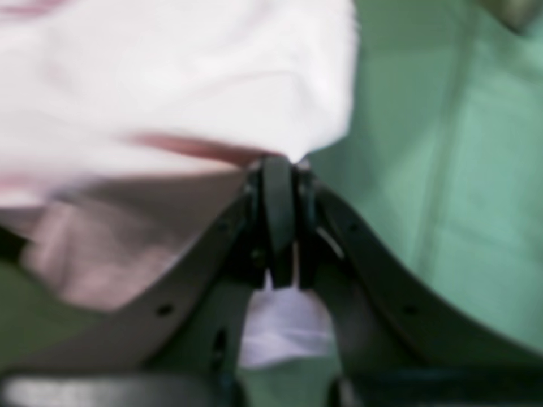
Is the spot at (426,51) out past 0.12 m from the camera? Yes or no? yes
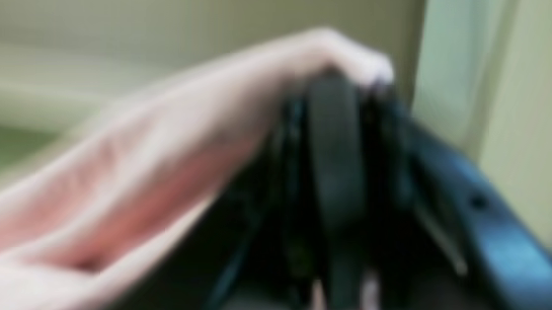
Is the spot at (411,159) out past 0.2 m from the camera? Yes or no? no
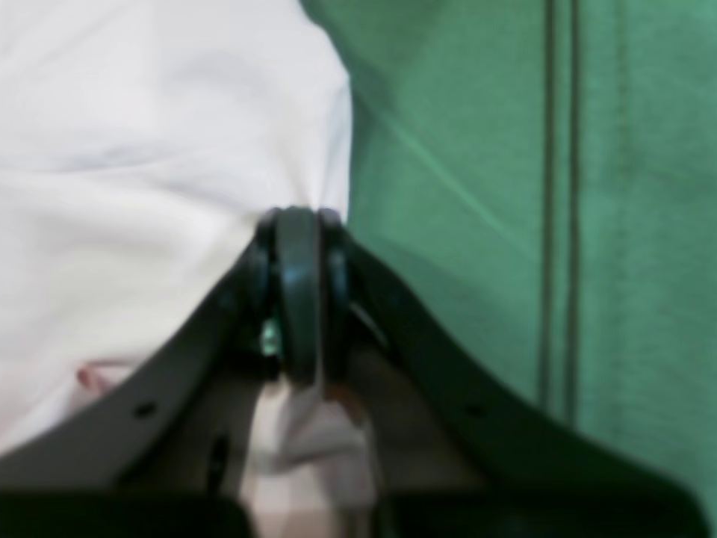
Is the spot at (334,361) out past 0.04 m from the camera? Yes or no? yes
